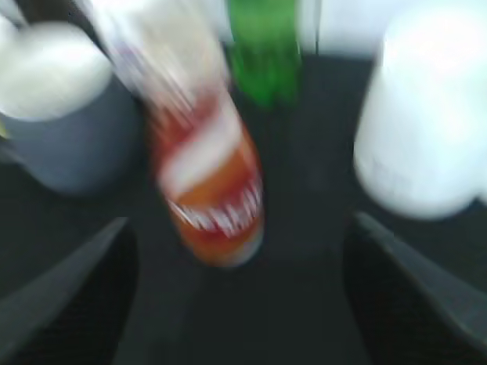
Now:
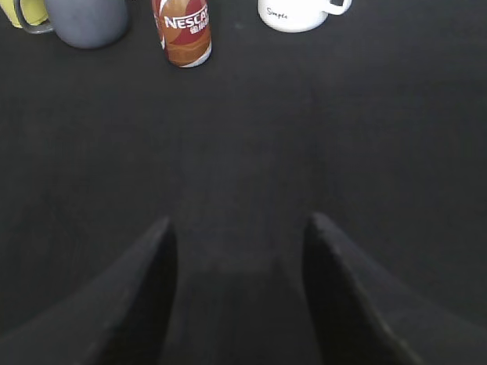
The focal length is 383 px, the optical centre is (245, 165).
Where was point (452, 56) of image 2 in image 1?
out of view
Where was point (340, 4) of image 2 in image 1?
out of view
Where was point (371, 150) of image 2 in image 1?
out of view
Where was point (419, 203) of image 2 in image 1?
out of view
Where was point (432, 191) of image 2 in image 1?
out of view
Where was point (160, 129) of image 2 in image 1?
out of view
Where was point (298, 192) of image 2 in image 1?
out of view
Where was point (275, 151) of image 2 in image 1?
out of view
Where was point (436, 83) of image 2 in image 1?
out of view
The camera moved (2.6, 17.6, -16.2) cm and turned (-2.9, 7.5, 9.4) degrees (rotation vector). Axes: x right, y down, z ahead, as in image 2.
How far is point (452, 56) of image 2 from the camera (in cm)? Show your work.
In image 1: out of view, so can't triangulate
Depth by eye ≈ 40.8 cm
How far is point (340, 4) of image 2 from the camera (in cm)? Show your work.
In image 1: out of view, so can't triangulate
Depth by eye ≈ 45.6 cm
